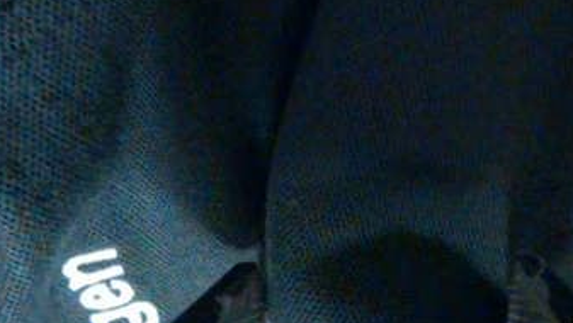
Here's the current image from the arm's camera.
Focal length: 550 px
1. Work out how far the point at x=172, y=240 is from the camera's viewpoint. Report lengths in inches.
4.2 inches
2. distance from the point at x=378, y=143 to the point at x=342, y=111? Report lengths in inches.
0.4 inches
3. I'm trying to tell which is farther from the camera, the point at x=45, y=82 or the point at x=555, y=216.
The point at x=555, y=216
